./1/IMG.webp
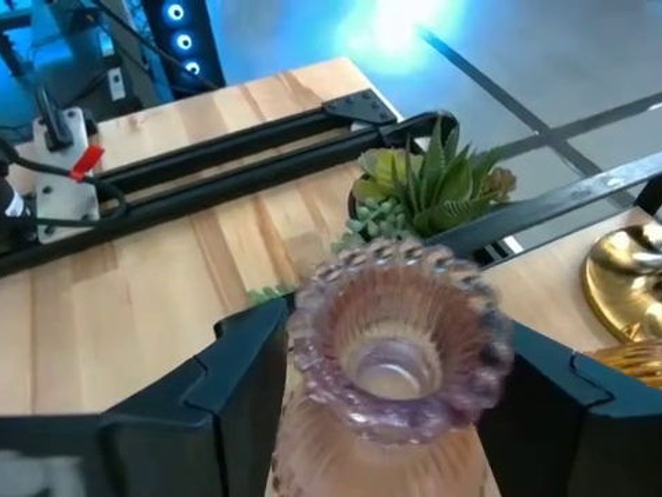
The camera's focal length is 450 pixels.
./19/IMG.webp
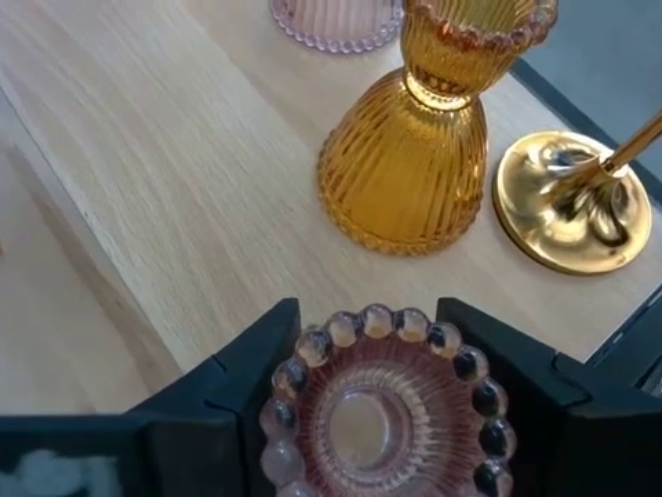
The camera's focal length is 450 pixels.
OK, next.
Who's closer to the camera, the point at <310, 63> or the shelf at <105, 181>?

The shelf at <105, 181>.

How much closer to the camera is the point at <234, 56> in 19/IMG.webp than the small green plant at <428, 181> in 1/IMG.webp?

89 mm.

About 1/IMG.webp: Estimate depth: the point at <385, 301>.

About 88 mm.

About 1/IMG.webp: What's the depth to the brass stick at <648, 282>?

About 167 mm.

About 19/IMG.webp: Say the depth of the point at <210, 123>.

About 189 mm.

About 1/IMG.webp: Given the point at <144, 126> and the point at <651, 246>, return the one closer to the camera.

The point at <651, 246>.

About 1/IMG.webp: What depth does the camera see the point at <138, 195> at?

About 438 mm.

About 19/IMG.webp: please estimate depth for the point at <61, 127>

About 183 mm.

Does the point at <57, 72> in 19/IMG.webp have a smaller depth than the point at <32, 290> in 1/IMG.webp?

Yes.

